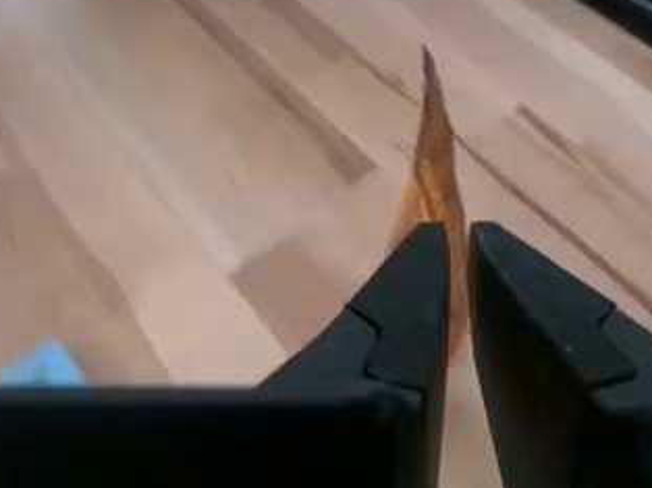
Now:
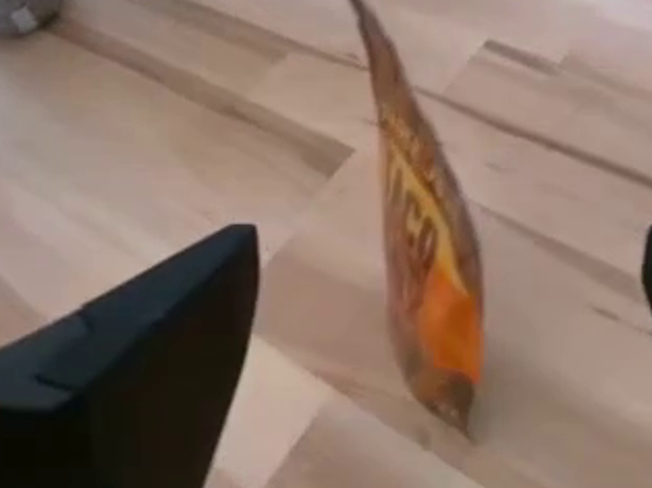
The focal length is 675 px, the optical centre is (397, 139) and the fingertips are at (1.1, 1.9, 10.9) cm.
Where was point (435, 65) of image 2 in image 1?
[468, 112]
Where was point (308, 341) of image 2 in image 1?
[282, 315]
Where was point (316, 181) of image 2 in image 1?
[336, 185]
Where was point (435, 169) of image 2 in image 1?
[448, 210]
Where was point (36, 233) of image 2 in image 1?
[83, 150]
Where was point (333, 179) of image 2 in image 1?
[352, 188]
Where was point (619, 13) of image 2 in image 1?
[643, 118]
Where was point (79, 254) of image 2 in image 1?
[117, 182]
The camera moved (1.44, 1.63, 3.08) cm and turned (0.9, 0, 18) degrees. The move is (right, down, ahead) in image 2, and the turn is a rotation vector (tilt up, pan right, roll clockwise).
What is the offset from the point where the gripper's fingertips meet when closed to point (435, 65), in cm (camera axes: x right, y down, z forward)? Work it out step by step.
Same point in image 1: (468, 112)
Lens distortion: small
Corrected for the turn = (468, 112) rotated by (-0.9, 0, -18) degrees = (458, 102)
Disparity in y = 102 - 65 = 37 px
Pixels from centre = 102 - 139 = -37 px
Depth = (focal length × move down - pixels from centre × move ahead) / disparity = (675 × 1.63 - (-37) × 3.08) / 37 = (1100.25 - (-113.96)) / 37 = 1214.21 / 37 = 32.8 cm
Right of the camera = (x - centre x) × depth / focal length = (435 - 397) × 32.8 / 675 = 1.8 cm
Down from the camera = (y - centre y) × depth / focal length = (65 - 139) × 32.8 / 675 = -3.6 cm
From the fingertips = (right, down, depth) - fingertips = (1.8, -3.6, 32.8) - (1.1, 1.9, 10.9) = (0.7, -5.5, 21.9) cm
Would the fingertips close on that exact spot? no
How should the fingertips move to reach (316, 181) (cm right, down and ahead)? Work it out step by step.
Same point in image 1: (336, 185)
Lens distortion: small
Corrected for the turn = (336, 185) rotated by (-0.9, 0, -18) degrees = (355, 212)
Disparity in x = 355 - 316 = 39 px
Pixels from centre = 355 - 397 = -42 px
Depth = (focal length × move right - pixels from centre × move ahead) / disparity = (675 × 1.44 - (-42) × 3.08) / 39 = (972 - (-129.36)) / 39 = 1101.36 / 39 = 28.2 cm
Right of the camera = (x - centre x) × depth / focal length = (316 - 397) × 28.2 / 675 = -3.4 cm
Down from the camera = (y - centre y) × depth / focal length = (181 - 139) × 28.2 / 675 = 1.8 cm
From the fingertips = (right, down, depth) - fingertips = (-3.4, 1.8, 28.2) - (1.1, 1.9, 10.9) = (-4.5, -0.1, 17.3) cm
Would the fingertips close on that exact spot? no
